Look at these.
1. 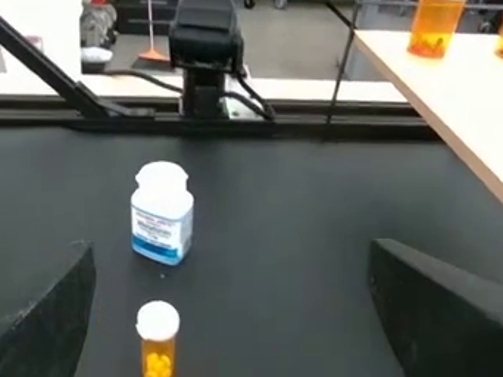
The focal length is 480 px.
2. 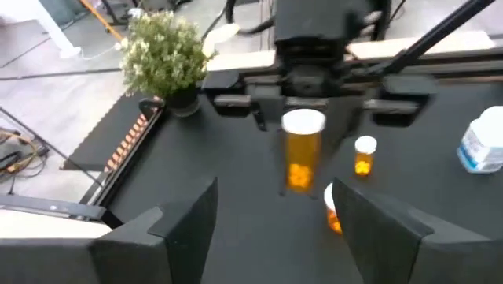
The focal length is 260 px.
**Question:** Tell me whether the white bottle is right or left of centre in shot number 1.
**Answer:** Left

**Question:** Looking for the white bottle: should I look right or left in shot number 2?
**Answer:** Right

